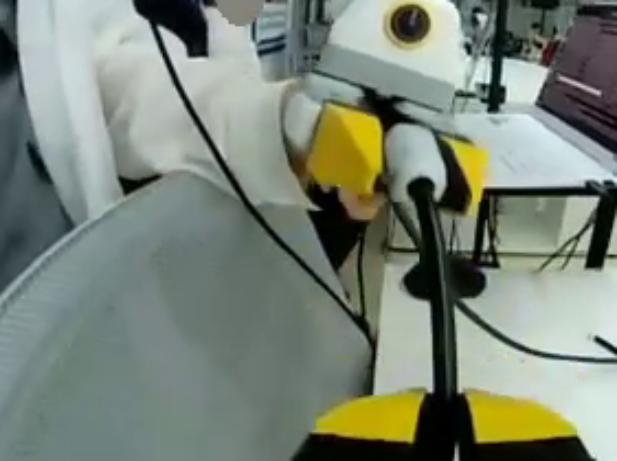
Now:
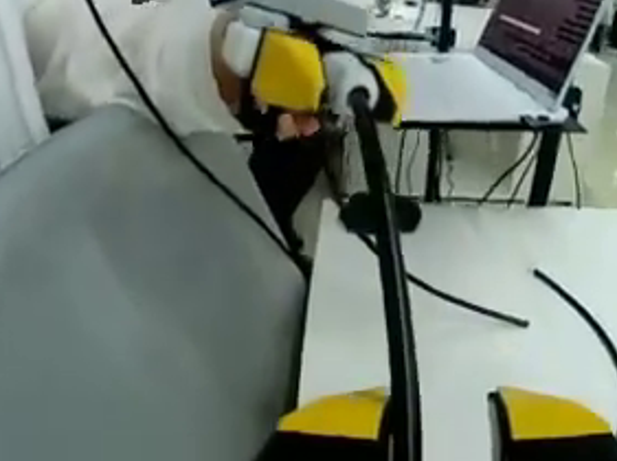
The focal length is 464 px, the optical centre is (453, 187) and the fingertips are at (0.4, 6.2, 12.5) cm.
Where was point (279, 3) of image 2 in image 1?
[353, 74]
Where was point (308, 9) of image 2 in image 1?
[384, 82]
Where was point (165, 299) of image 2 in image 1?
[240, 373]
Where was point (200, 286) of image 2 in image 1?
[274, 358]
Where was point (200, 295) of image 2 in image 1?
[274, 367]
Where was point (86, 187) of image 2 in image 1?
[163, 253]
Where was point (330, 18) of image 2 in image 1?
[408, 91]
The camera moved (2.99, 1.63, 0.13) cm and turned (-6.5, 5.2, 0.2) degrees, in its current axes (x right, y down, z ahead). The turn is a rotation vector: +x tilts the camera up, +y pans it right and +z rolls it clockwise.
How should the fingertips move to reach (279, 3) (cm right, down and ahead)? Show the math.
Match in image 1: (353, 74)
Lens distortion: too large to triangulate
Estimated depth ≈ 22.1 cm
Right of the camera ≈ -9.3 cm
Down from the camera ≈ -9.8 cm
From the fingertips = (right, down, depth) − fingertips = (-9.3, -9.8, 22.1) − (0.4, 6.2, 12.5) = (-9.7, -16.0, 9.6) cm
Would closing now pinch that exact spot? no
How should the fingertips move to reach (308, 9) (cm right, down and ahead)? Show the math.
Match in image 1: (384, 82)
Lens distortion: too large to triangulate
Estimated depth ≈ 22.9 cm
Right of the camera ≈ -7.8 cm
Down from the camera ≈ -9.6 cm
From the fingertips = (right, down, depth) − fingertips = (-7.8, -9.6, 22.9) − (0.4, 6.2, 12.5) = (-8.2, -15.8, 10.4) cm
Would closing now pinch that exact spot? no
